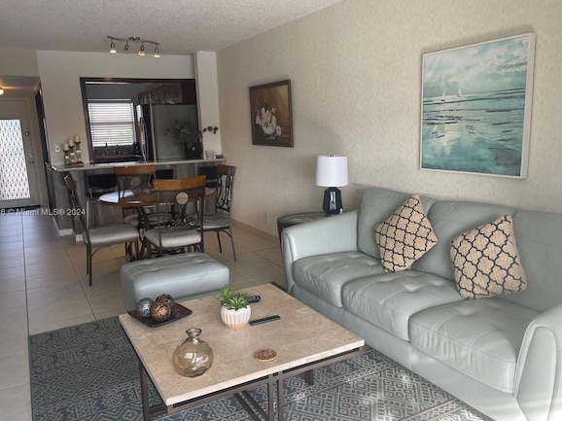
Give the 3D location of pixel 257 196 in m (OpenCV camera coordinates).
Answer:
(-0.31, -0.18, 5.79)

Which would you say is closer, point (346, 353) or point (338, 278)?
point (346, 353)

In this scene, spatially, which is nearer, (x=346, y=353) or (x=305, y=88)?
(x=346, y=353)

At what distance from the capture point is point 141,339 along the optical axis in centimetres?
204

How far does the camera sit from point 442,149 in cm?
314

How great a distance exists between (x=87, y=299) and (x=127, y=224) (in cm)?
96

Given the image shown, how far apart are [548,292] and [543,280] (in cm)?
6

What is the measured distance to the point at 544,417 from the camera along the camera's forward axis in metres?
1.71

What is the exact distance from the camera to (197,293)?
302cm

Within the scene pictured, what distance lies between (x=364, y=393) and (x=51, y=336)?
7.06 feet

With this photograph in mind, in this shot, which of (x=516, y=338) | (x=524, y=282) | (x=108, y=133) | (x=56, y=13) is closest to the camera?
(x=516, y=338)

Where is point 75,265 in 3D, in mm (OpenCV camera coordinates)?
(-2176, 586, 4697)

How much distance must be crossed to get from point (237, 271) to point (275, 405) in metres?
2.18

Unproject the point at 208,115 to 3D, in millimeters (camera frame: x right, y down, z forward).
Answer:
(-1071, -1408, 6609)

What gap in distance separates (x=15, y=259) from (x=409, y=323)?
465 centimetres

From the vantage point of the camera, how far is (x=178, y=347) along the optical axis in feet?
5.80

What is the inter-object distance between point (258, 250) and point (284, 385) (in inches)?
109

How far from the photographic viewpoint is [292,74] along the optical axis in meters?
4.74

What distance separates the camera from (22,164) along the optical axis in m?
8.99

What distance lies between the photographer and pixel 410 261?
2.82 meters

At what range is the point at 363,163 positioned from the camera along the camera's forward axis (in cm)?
390

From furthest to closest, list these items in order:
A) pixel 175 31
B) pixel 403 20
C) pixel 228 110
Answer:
1. pixel 228 110
2. pixel 175 31
3. pixel 403 20

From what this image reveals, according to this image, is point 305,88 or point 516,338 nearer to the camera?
point 516,338
